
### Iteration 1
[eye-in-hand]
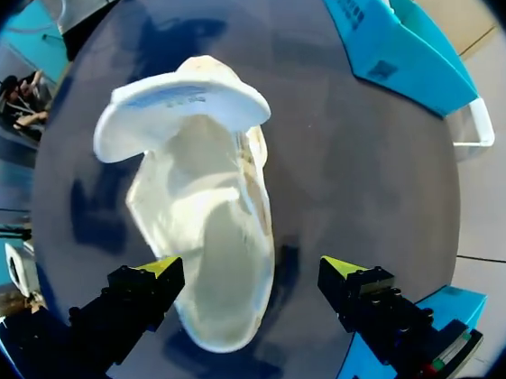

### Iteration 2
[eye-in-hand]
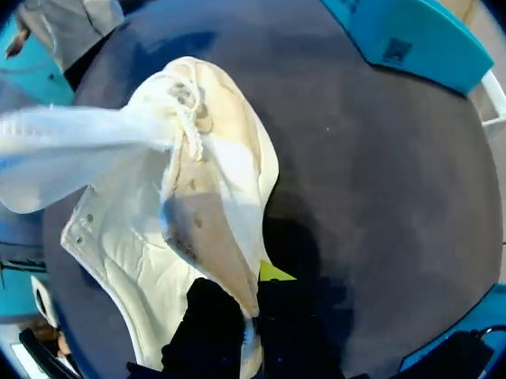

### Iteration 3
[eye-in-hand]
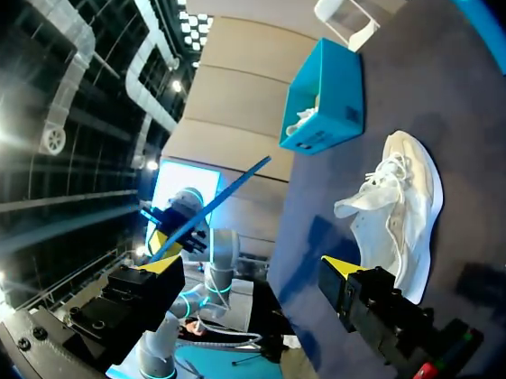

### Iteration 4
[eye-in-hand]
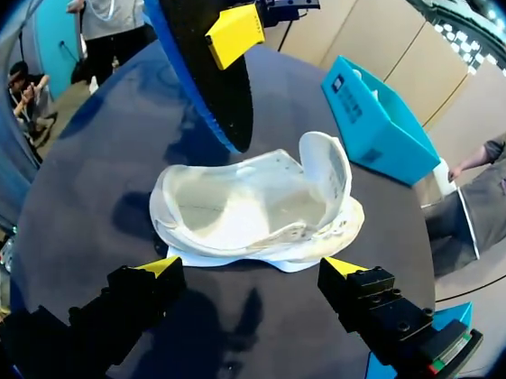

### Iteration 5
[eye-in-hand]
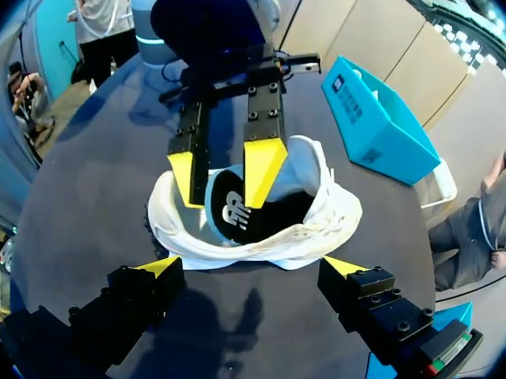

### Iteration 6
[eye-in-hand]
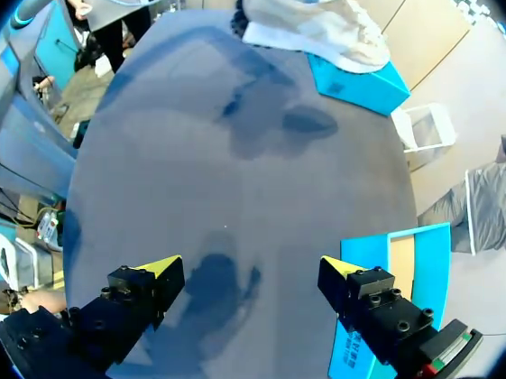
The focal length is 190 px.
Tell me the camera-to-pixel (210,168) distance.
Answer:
Approximately 37.1 centimetres.
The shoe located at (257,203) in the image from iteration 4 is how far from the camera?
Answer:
Approximately 21.0 centimetres.
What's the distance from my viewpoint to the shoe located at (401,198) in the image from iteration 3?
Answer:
Approximately 18.6 centimetres.
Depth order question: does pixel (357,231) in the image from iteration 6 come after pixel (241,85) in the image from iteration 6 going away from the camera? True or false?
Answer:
False.
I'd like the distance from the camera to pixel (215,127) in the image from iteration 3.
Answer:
Approximately 225.1 centimetres.
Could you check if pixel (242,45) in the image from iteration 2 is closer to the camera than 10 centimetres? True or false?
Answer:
False.
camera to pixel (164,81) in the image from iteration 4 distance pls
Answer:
Approximately 36.5 centimetres.
